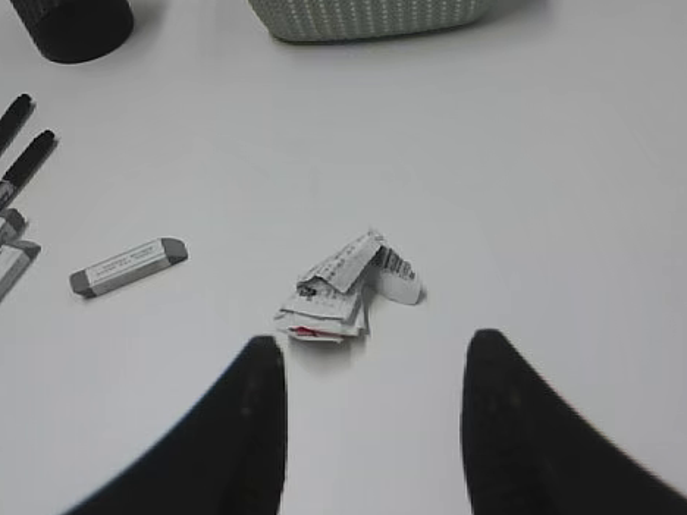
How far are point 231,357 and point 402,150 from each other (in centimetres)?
16.2

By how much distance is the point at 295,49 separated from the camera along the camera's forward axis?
0.506m

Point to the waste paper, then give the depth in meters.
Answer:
[344, 289], 0.355 meters

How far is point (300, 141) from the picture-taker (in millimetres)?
450

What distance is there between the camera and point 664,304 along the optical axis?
349 millimetres

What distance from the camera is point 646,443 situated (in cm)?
31.3

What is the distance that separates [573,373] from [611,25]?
26.3cm

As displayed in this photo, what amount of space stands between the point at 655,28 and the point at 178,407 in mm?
381

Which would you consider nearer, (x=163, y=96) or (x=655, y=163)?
(x=655, y=163)

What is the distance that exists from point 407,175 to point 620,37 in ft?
0.594

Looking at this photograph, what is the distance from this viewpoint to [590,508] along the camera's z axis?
7.1cm

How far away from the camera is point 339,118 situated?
1.502 feet

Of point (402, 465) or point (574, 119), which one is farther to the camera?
point (574, 119)

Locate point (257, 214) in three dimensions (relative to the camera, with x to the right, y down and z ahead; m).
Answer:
(-0.050, -0.025, 0.419)

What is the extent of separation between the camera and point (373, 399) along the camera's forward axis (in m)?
0.343

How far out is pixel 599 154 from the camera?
1.344ft

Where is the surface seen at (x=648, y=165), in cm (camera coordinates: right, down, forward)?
(17.3, -5.3, 40.1)

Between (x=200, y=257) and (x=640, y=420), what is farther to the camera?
(x=200, y=257)
